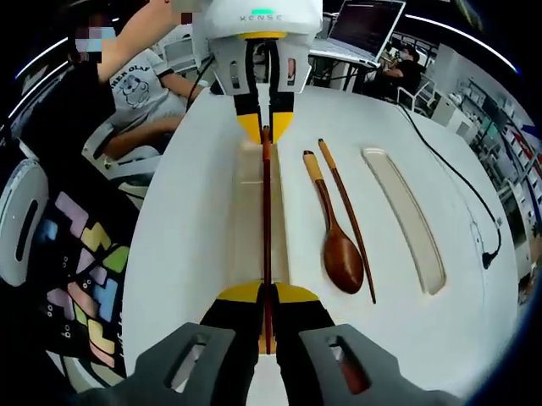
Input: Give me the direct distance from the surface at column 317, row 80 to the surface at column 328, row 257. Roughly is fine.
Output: About 237 cm.
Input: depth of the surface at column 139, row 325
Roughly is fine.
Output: The surface at column 139, row 325 sits about 11 cm away.
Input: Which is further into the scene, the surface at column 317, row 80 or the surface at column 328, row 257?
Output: The surface at column 317, row 80 is further away.
